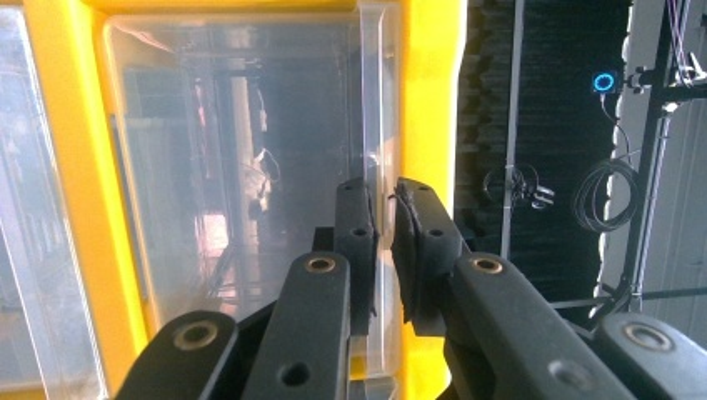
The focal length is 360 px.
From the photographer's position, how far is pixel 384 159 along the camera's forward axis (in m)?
0.093

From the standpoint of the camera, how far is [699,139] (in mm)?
2154

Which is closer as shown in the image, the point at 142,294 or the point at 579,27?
the point at 142,294

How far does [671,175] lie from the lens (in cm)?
217.8

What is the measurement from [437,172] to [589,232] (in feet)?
8.228

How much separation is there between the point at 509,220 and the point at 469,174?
36.1 centimetres

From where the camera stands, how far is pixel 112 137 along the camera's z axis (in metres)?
0.085

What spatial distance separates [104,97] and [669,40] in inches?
59.12

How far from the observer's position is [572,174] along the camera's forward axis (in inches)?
80.86

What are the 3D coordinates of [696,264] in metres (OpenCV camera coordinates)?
(2.161, 0.406, 2.269)

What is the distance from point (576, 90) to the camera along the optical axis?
2017 millimetres

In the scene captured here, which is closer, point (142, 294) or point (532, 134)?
point (142, 294)

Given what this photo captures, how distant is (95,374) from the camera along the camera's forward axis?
9.4cm

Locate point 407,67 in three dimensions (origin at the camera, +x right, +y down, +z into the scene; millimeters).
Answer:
(15, -36, 98)

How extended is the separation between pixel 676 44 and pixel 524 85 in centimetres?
91.9

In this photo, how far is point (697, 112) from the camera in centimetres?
213.4

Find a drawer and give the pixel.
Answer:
[250,192]
